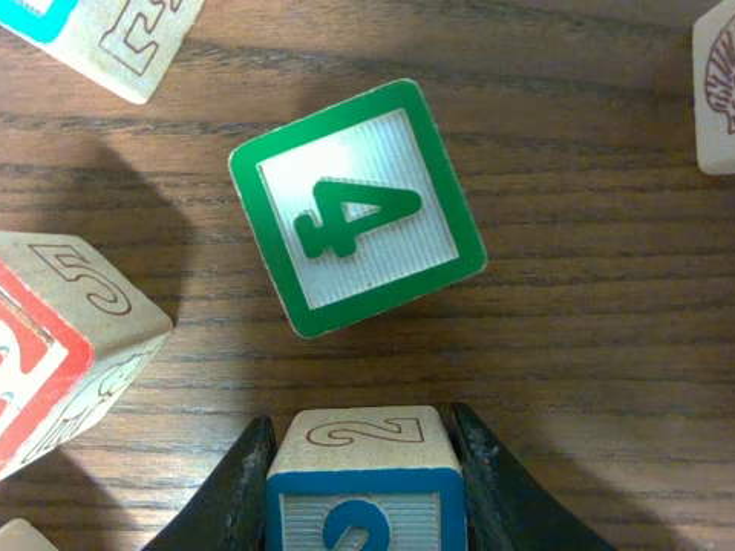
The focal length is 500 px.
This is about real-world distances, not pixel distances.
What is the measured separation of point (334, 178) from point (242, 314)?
0.044 metres

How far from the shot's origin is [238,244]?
102 millimetres

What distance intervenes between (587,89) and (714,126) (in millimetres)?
23

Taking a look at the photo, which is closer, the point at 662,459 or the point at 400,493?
the point at 400,493

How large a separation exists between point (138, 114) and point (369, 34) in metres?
0.051

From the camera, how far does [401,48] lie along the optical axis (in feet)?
0.329

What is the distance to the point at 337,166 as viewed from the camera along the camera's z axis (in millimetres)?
71

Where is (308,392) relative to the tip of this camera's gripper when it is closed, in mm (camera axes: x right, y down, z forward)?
(-8, -10, 8)

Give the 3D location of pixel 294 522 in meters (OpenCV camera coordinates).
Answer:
(-0.011, 0.037, 0.073)

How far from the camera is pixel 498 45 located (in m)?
0.100

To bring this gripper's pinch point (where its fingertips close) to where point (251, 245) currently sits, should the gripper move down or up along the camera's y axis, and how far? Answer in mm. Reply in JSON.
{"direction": "up", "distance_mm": 41}

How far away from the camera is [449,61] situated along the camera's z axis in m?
0.100

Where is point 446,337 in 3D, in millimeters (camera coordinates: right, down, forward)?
(16, 13, 102)

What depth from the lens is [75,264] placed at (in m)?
0.091

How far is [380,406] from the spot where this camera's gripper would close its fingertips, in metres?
0.013

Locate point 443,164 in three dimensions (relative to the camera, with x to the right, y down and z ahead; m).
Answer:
(0.011, -0.016, 0.071)

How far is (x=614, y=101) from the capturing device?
0.327 ft

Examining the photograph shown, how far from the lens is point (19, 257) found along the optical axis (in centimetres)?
7.8

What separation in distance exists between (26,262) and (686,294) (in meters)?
0.122

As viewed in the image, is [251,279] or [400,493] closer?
[400,493]

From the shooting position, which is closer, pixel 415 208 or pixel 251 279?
pixel 415 208

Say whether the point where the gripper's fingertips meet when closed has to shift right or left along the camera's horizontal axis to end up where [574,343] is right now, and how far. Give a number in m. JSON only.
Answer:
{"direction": "right", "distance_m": 0.046}

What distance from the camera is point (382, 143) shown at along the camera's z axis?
7.1cm

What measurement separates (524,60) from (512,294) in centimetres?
4.7
